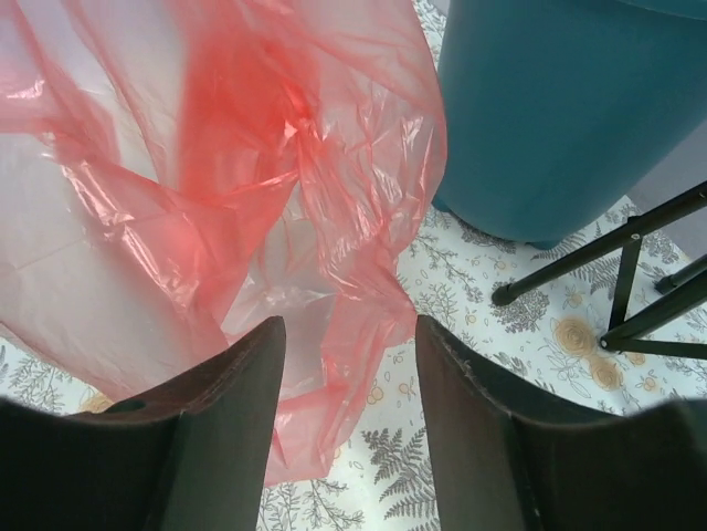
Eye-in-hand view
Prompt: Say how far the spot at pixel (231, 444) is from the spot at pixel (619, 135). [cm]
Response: Close to 32cm.

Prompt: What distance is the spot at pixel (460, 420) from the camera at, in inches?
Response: I'd say 4in.

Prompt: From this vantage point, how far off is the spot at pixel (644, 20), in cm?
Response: Its depth is about 22cm.

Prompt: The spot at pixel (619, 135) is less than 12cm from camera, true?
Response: No

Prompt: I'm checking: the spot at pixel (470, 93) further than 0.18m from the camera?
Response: Yes

